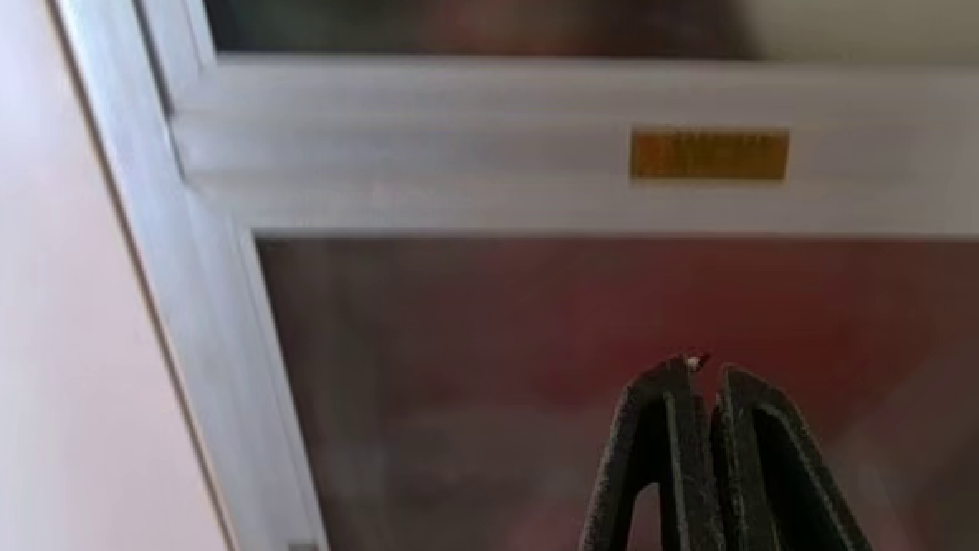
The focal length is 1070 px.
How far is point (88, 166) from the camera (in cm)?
85.8
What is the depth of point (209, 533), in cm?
113.6
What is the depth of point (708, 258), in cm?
67.6
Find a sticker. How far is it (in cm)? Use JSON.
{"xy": [680, 154], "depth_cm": 62.7}
